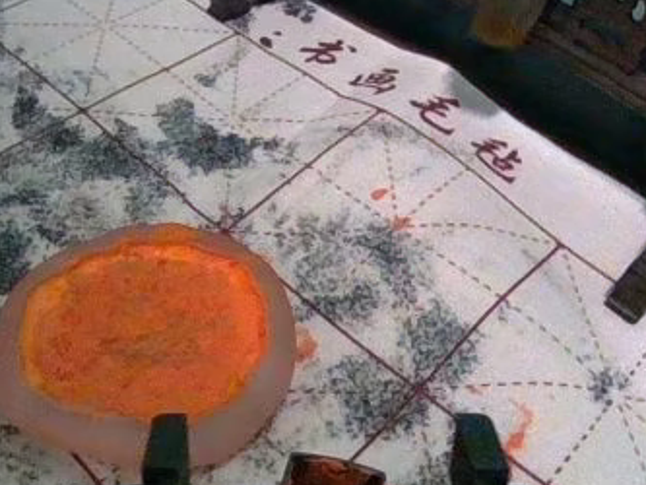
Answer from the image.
Give me the depth of the ink dish located at (142, 328).
1: 1.3 inches
2: 2.6 inches
3: 10.4 inches
4: 5.2 inches
Answer: 3
What's the distance from my viewpoint to pixel (449, 130)?
1: 31.2 inches
2: 20.7 inches
3: 13.8 inches
4: 46.9 inches
Answer: 3
Could you estimate how far pixel (222, 480) is from the camera?
1: 9.7 inches
2: 17.1 inches
3: 52.5 inches
4: 29.9 inches
Answer: 1
